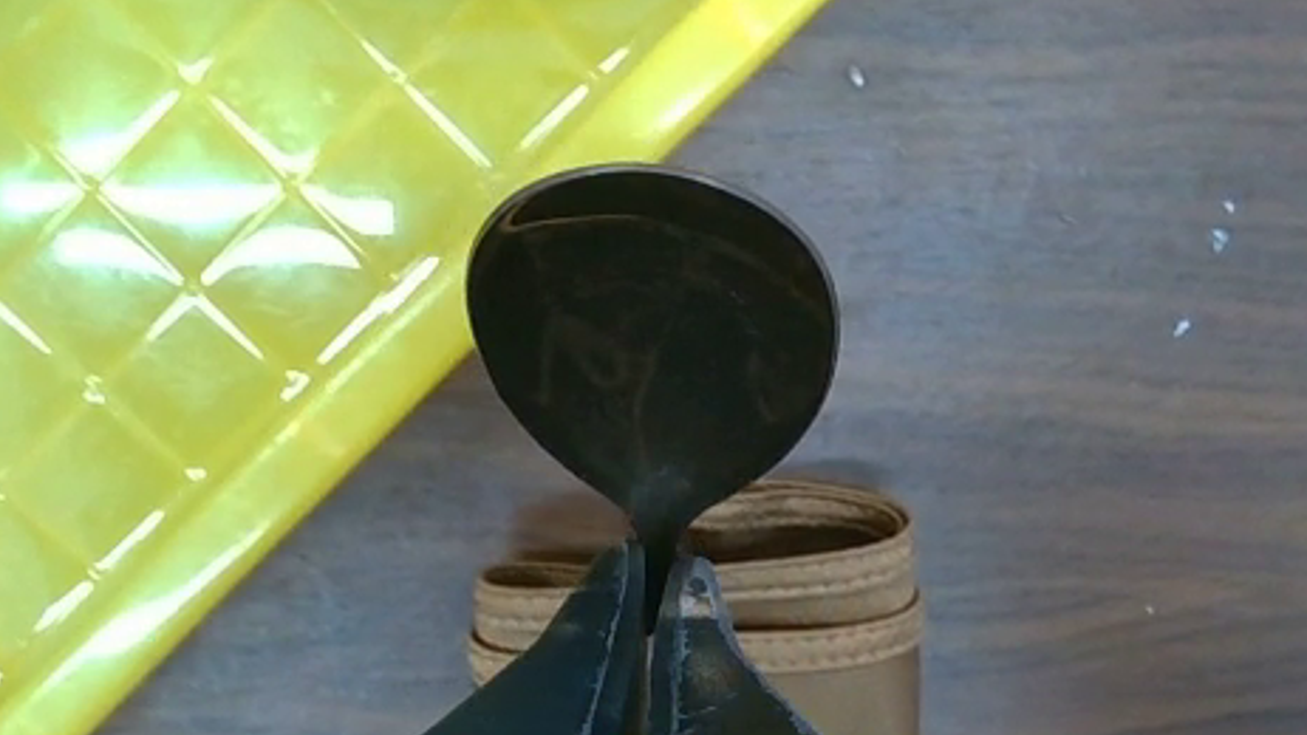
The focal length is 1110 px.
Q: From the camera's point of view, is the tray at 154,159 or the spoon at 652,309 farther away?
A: The tray
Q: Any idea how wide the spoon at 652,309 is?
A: ~3.9 cm
